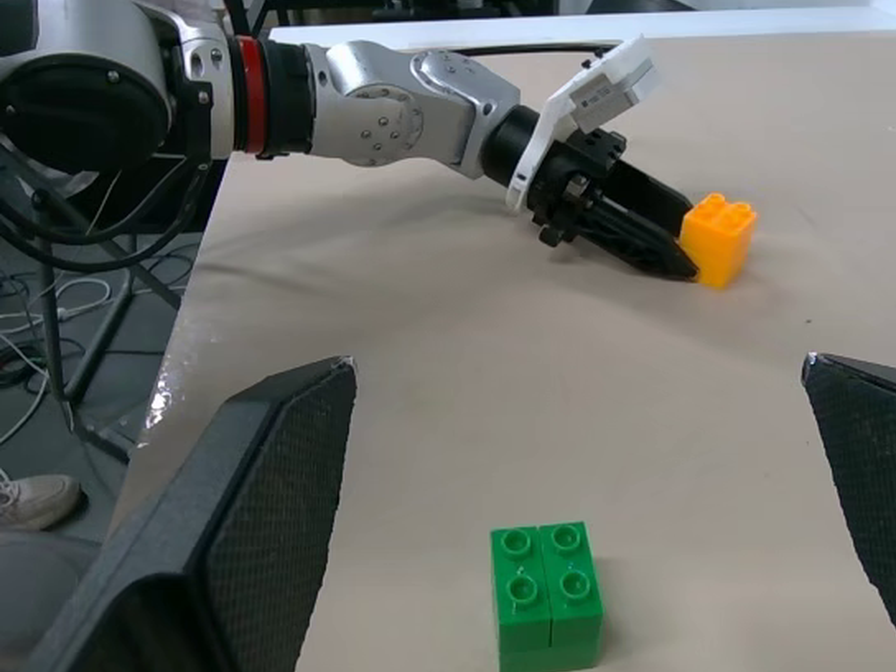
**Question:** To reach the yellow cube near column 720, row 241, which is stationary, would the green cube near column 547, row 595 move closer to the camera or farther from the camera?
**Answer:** farther

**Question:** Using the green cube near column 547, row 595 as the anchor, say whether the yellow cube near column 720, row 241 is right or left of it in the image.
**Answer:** right

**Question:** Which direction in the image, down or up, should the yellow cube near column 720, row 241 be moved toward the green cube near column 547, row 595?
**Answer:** down

